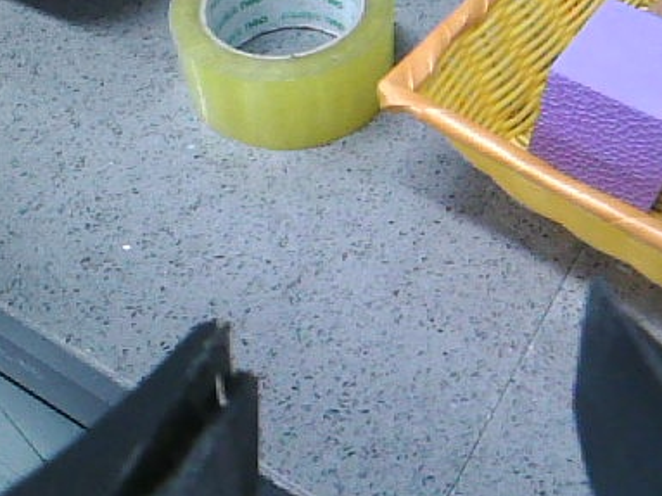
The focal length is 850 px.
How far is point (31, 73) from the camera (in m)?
0.460
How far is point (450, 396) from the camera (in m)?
0.335
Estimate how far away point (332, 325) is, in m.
0.356
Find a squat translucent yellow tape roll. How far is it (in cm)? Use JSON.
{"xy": [282, 25], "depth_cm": 48.2}
